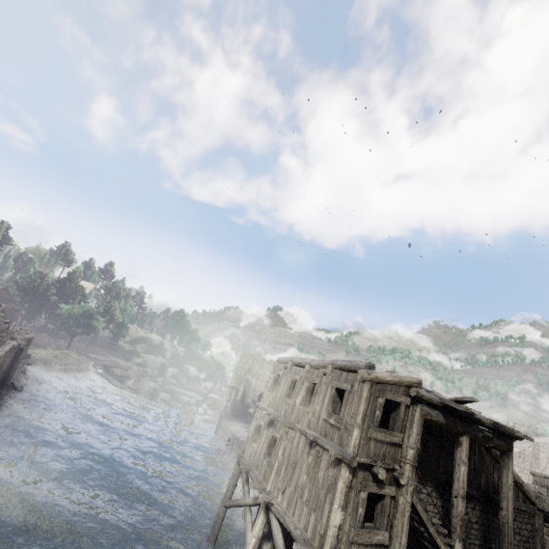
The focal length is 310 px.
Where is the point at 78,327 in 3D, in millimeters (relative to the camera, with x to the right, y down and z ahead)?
(-41702, 11749, 65328)

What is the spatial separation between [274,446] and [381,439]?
21.3ft

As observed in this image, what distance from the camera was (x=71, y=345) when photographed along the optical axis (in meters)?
73.5

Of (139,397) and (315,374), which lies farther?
(139,397)

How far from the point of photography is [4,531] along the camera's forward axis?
12493 millimetres

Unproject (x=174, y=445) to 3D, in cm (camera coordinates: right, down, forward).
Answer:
(-1056, 1820, 3208)

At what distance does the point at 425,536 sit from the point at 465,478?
2777 millimetres

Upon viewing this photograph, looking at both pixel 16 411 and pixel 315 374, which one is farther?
pixel 16 411

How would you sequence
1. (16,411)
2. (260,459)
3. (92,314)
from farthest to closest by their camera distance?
(92,314) → (16,411) → (260,459)

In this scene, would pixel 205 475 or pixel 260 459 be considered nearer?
pixel 260 459

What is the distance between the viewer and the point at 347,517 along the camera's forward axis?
9039 mm

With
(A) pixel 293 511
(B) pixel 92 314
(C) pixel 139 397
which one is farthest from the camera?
(B) pixel 92 314

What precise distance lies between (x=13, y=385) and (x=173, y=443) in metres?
16.3

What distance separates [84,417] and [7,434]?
11.4 m

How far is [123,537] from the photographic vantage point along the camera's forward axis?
14700mm

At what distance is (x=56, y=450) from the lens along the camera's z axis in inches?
858

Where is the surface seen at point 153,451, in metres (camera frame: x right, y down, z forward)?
(-11.26, 16.69, 28.45)

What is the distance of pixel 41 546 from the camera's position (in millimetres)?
12403

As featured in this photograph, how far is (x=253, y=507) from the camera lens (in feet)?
72.8

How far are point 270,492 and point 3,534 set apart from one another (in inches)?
434

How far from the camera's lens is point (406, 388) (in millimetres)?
10883

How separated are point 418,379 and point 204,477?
73.8 ft

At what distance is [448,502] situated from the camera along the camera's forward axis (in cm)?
1260
